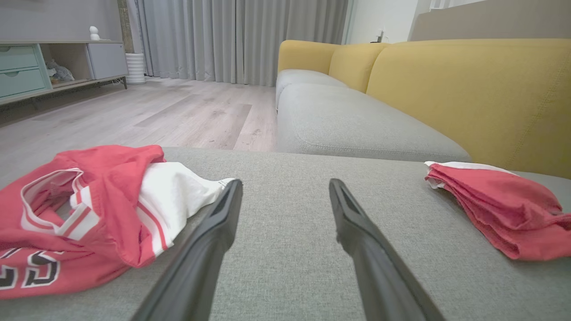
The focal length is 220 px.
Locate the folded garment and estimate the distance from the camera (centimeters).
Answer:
(495, 209), 23.8 centimeters

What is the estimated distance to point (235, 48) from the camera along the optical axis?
10.680 feet

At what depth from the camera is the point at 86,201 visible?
0.175m

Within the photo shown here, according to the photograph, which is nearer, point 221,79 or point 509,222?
point 509,222

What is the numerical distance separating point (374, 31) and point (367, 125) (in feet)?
6.798

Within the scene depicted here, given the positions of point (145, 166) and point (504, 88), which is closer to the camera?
point (145, 166)

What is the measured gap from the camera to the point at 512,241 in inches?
8.48

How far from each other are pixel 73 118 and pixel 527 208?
2.234 metres

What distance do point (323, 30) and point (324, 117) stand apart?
3181 mm

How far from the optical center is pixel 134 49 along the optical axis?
2.650m

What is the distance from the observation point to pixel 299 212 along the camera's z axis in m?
0.255

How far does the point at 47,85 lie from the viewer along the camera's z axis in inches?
59.04

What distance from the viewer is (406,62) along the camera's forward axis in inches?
43.86

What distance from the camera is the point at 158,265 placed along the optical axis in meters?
0.184

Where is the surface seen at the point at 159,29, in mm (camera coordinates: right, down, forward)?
(-1819, -2052, 3069)

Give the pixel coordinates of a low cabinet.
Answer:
[45,67]

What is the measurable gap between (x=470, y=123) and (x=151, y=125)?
69.08 inches

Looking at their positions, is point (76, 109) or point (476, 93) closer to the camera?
point (476, 93)

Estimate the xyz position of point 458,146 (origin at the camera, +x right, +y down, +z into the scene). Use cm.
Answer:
(54.4, -7.6, 67.2)
